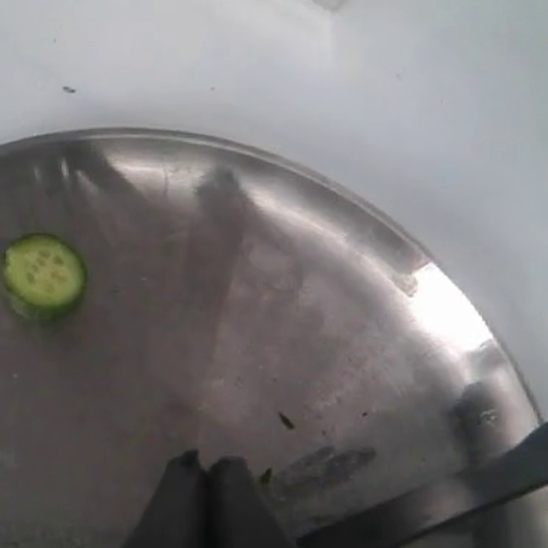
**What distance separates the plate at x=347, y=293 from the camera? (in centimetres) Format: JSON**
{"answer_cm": 26.3}

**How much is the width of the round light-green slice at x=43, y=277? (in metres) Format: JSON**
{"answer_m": 0.025}

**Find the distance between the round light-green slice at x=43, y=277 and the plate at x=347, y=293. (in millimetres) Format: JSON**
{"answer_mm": 110}

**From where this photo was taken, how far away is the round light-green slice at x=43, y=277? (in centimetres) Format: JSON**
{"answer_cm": 22.3}

